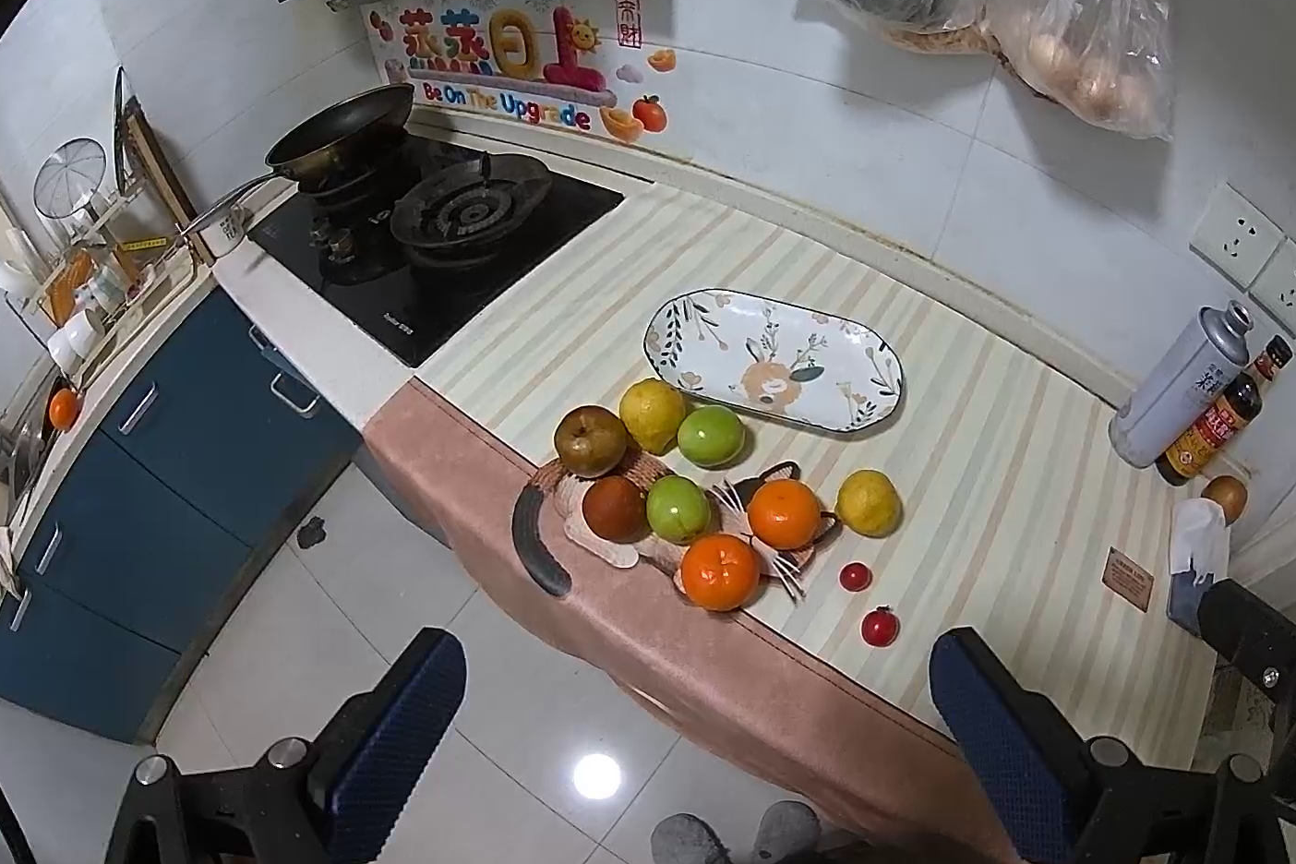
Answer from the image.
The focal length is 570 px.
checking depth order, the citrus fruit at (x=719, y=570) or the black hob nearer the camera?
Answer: the citrus fruit
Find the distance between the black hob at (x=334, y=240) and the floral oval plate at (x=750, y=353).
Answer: 66.5 centimeters
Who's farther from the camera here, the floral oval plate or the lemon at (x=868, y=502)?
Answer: the floral oval plate
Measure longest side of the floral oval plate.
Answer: 28.0 centimeters
